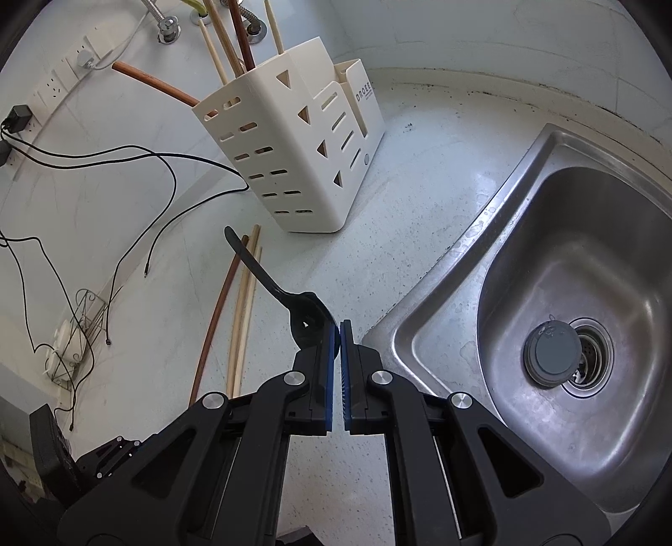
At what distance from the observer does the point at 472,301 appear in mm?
177

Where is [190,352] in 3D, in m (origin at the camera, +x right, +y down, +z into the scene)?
(-0.167, 0.098, 0.252)

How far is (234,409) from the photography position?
0.07 m

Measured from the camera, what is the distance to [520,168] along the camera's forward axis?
0.690ft

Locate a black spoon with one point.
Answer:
(288,297)

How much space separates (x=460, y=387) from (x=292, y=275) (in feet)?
0.60

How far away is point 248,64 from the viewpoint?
13.4 cm

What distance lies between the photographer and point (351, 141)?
10.06 inches

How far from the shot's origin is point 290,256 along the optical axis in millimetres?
271

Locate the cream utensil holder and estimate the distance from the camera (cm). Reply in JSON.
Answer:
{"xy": [294, 164], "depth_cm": 19.6}

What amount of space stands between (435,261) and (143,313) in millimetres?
442

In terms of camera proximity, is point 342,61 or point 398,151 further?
point 342,61

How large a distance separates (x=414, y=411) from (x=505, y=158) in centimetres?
29.4

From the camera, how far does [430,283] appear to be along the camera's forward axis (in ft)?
0.60

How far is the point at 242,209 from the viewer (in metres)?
0.38

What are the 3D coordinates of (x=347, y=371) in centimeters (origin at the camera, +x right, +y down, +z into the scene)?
(0.4, 3.7, 8.6)

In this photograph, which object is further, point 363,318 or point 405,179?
point 405,179

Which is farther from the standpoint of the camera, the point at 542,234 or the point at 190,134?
the point at 190,134

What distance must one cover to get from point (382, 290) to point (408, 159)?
180mm
